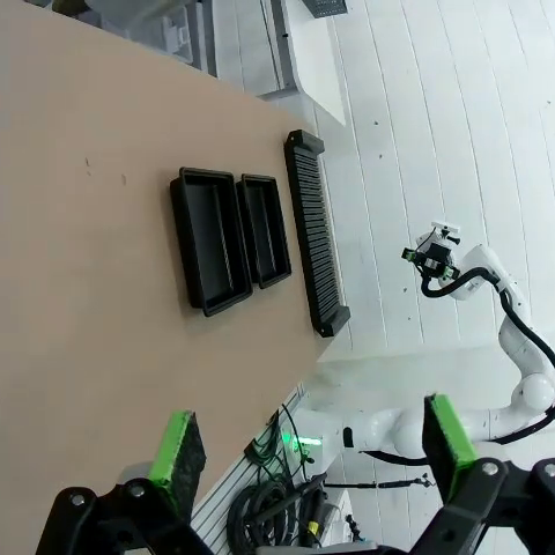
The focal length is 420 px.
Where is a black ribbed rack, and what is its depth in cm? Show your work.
Location: (303, 147)
Opposite edges: (301, 129), (333, 335)
Size in pixels = sqrt((333 - 301)^2 + (335 - 129)^2) = 208 px
True size ≈ 47.6 cm
Distance = focal length * true size / size in pixels = 420 * 47.6 / 208 = 96.1 cm
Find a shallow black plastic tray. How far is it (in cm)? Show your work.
Location: (202, 193)
Opposite edges: (199, 169), (223, 310)
Size in pixels = sqrt((223 - 199)^2 + (310 - 169)^2) = 143 px
True size ≈ 19.3 cm
Distance = focal length * true size / size in pixels = 420 * 19.3 / 143 = 56.7 cm
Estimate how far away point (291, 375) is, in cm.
81.5
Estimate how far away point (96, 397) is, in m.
0.351
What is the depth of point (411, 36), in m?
1.891
